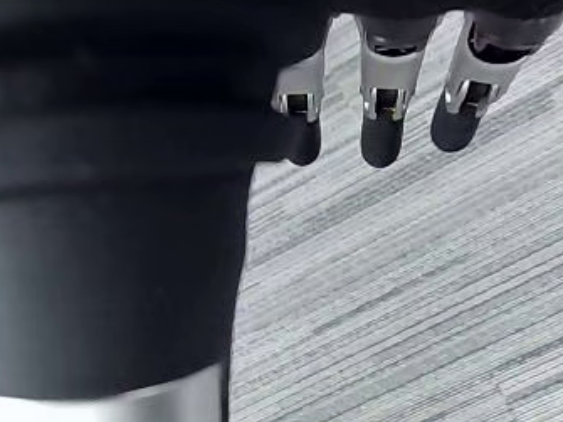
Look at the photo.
Operator: What's the depth to pixel x=498, y=12?
Robot: Estimated at 9.5 cm.
Operator: Report the depth value at pixel x=545, y=61.
Robot: Roughly 65.4 cm.
Operator: Measure the straight-line distance from pixel x=355, y=185 to pixel x=498, y=12.
Robot: Estimated: 59.7 cm.
Operator: How far is pixel x=503, y=197 from me, looking through this camera?
Robot: It's about 61.5 cm away.
Operator: Tell me the distance between pixel x=545, y=61 and pixel x=352, y=221.
Robot: roughly 31.2 cm
Operator: Could you check if pixel x=352, y=221 is closer to the camera than 94 cm? (yes/no)
Robot: yes
Operator: Which is the more distant of pixel x=274, y=202 and pixel x=215, y=357?
Robot: Pixel x=274, y=202 is farther.
